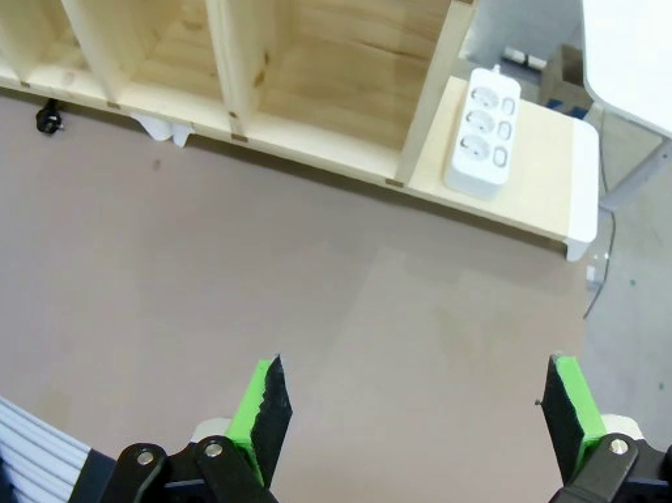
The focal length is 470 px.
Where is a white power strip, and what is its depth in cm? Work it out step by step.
Location: (480, 156)
Endpoints: (459, 124), (514, 138)
Span in the image = √((514 - 459)² + (138 - 124)²) = 57 px
Real span ≈ 6.9 cm
Distance from the camera = focal length · real span / span in the image = 470 · 6.9 / 57 = 56.9 cm
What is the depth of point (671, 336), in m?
1.611
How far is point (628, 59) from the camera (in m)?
0.843
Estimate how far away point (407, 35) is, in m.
0.559
